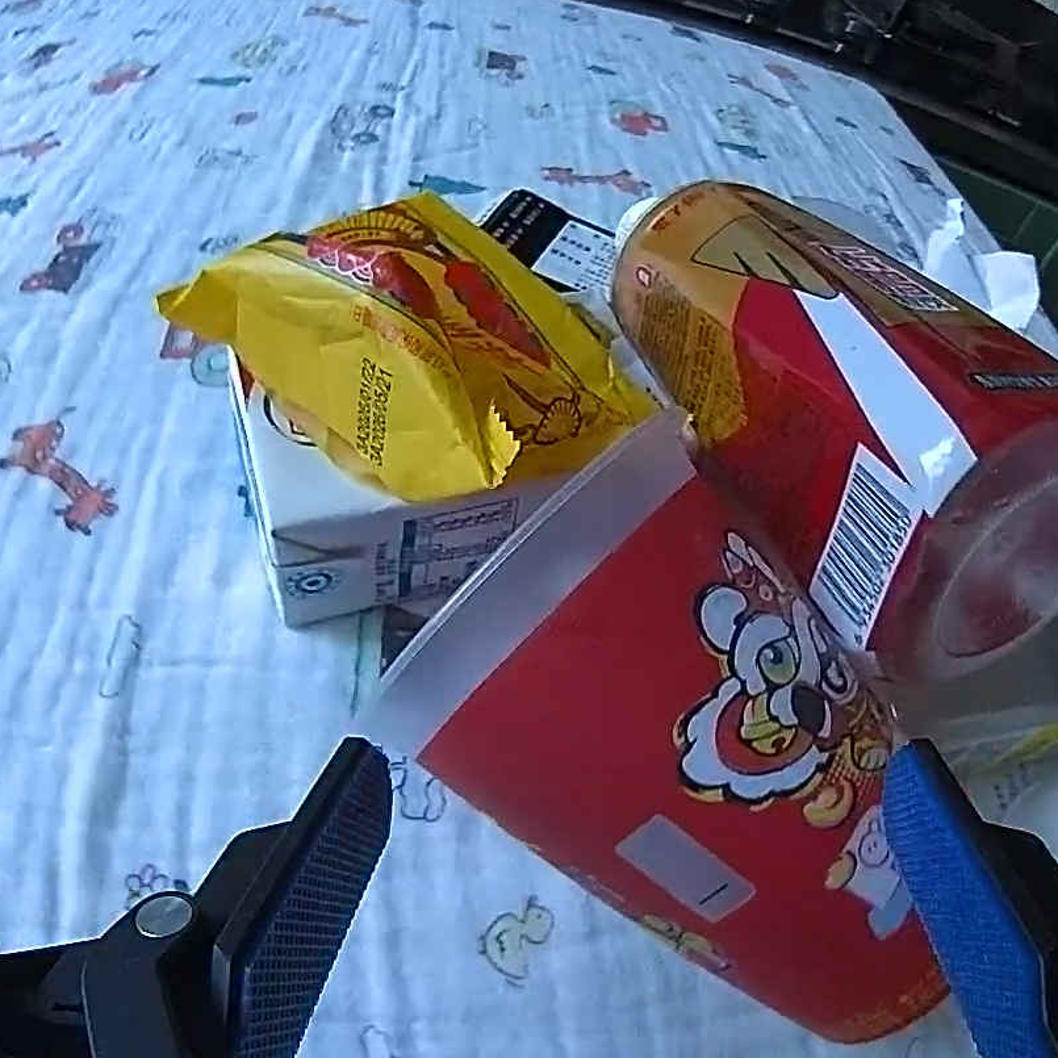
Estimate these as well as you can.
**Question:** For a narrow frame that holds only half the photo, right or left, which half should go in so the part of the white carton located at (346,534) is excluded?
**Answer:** Right

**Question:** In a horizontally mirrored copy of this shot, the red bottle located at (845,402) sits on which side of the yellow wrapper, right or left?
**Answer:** Left

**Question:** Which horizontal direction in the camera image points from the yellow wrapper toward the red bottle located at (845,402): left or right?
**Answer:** Right

